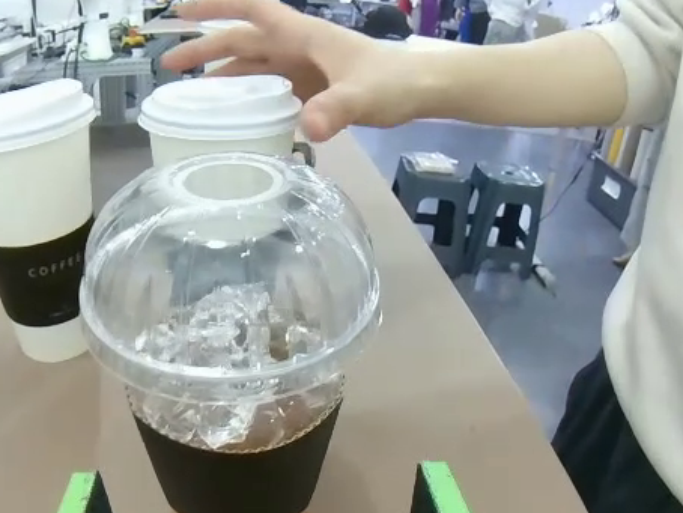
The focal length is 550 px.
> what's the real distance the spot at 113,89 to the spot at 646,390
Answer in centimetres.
271 cm
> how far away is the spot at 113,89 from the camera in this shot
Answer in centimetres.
249 cm
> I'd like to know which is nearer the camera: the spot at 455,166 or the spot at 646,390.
the spot at 646,390
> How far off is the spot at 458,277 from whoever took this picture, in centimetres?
220 cm
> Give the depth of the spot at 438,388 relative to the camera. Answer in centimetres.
34 cm
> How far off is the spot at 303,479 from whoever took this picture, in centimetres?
18 cm
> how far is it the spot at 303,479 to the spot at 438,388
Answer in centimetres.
18 cm
